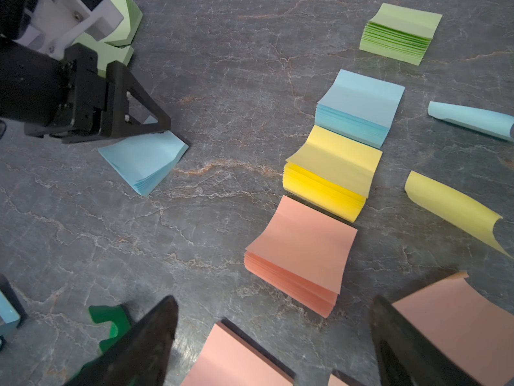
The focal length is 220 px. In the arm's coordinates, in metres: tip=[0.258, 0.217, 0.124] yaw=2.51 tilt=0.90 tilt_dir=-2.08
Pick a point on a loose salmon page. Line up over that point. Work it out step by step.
Loose salmon page: pixel (469, 327)
Where the gripper would land: (291, 302)
Error right in the image: about 0.136 m
Error up in the image: about -0.015 m
Image right, in the arm's axes = (cos(yaw), sin(yaw)) = (cos(2.51), sin(2.51)) = (-0.807, 0.590)
Image up, in the arm's axes = (-sin(yaw), cos(yaw)) = (-0.590, -0.807)
Move = error right * image right + error up * image up = 0.136 * (-0.807, 0.590) + (-0.015) * (-0.590, -0.807) = (-0.101, 0.092) m
Target = tip + move = (0.258, 0.217) + (-0.101, 0.092) = (0.157, 0.309) m
Distance to move = sqrt((-0.101)^2 + 0.092^2) = 0.137 m
Lined up before moving (within 0.02 m)? 0.137 >= 0.02, so no
